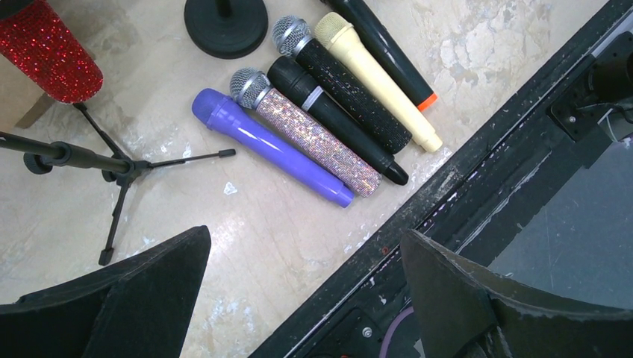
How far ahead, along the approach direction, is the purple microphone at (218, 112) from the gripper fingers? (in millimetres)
239 mm

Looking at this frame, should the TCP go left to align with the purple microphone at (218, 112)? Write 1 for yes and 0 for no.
1

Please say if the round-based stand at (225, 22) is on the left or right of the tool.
Left

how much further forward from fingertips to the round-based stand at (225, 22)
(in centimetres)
35.6 cm

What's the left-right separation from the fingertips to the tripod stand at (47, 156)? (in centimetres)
Left by 20.4 cm

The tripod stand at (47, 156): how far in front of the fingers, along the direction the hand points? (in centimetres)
9.7 cm

